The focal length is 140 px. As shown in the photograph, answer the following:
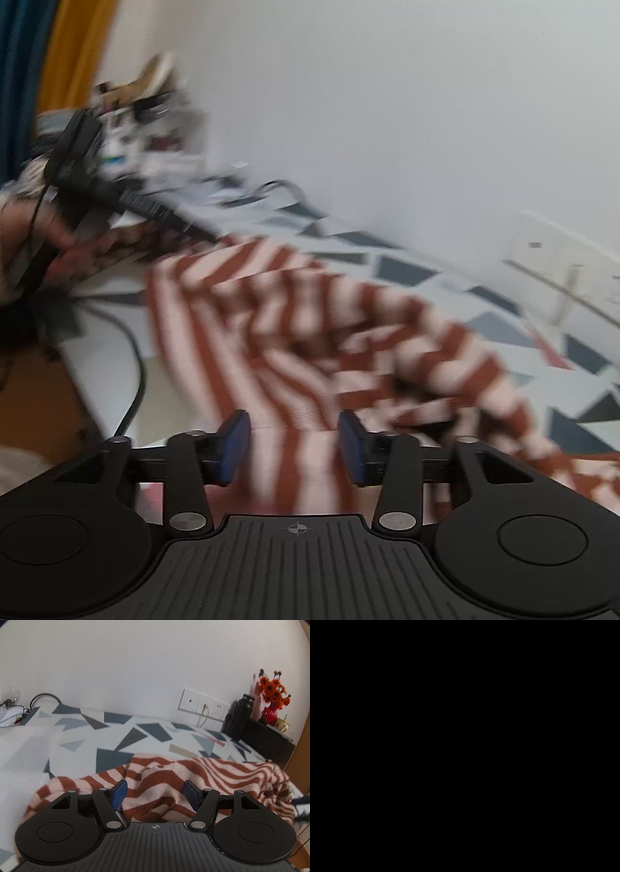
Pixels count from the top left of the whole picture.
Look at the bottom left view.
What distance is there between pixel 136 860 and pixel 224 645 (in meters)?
0.729

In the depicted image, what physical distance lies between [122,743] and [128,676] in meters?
0.284

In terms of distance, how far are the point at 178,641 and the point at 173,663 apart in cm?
9.6

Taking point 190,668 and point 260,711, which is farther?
point 260,711

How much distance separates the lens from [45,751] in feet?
0.669

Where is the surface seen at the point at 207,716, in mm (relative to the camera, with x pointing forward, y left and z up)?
(618, -239, 143)

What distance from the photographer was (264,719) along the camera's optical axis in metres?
0.606

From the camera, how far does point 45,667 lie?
33.9 centimetres

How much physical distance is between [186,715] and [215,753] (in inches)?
9.35

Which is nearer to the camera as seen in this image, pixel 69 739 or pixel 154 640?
pixel 69 739

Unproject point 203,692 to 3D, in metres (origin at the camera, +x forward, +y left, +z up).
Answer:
(0.563, -0.207, 0.237)

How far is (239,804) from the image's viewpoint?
0.068m

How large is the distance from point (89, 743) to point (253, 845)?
0.298 m

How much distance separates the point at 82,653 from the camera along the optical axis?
366 mm

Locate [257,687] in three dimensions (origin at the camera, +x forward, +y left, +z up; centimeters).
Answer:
(62.1, -58.6, 34.8)

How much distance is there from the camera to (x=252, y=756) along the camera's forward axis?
19.64 inches

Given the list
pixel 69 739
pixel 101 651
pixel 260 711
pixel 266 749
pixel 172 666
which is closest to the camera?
pixel 69 739

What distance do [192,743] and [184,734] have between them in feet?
0.228

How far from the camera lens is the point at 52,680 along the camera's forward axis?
1.231 feet

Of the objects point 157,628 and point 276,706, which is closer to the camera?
point 157,628

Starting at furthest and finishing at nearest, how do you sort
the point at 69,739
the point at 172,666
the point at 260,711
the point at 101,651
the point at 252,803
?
the point at 260,711, the point at 172,666, the point at 101,651, the point at 69,739, the point at 252,803

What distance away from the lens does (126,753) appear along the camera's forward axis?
28.2 centimetres

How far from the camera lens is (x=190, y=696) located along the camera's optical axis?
556 mm
